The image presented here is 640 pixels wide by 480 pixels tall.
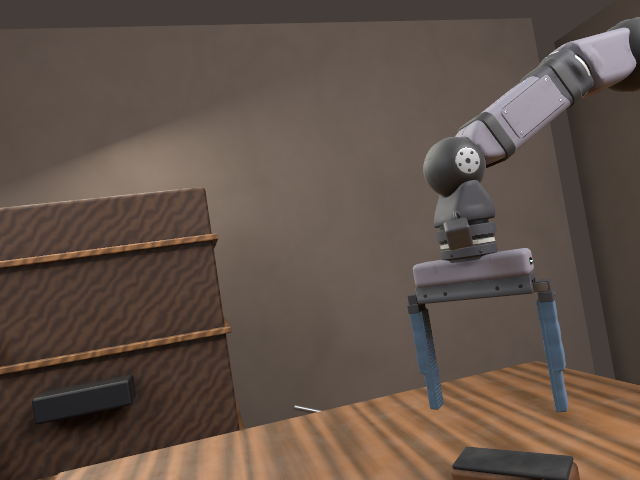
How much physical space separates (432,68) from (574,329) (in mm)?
1737

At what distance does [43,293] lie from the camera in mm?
1557

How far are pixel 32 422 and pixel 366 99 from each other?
6.875 ft

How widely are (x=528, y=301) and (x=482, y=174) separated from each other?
2.46 m

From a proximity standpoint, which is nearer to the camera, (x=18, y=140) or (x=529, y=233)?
(x=18, y=140)

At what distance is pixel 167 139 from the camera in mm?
2337

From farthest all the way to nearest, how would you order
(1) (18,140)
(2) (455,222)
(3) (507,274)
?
(1) (18,140), (3) (507,274), (2) (455,222)

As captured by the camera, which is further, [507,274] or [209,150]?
[209,150]

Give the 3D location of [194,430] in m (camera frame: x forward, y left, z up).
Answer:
(1.633, 0.430, -0.653)

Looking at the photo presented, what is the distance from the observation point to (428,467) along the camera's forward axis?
0.64 meters

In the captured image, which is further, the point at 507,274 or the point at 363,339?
the point at 363,339

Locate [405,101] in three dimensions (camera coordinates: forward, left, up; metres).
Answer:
(2.668, -0.479, 0.775)

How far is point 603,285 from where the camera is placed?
9.783 ft

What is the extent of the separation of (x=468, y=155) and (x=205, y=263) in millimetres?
1301

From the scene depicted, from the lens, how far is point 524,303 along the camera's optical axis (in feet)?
9.00

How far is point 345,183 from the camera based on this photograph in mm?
2541

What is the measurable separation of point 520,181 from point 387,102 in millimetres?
923

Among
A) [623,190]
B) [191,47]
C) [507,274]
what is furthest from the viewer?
[623,190]

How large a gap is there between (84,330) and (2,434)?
38.8cm

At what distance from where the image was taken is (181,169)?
7.680 feet

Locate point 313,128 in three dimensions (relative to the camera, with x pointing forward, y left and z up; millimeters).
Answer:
(2524, 34, 590)

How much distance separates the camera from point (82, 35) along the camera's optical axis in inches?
89.84

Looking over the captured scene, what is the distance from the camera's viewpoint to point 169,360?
1633 mm
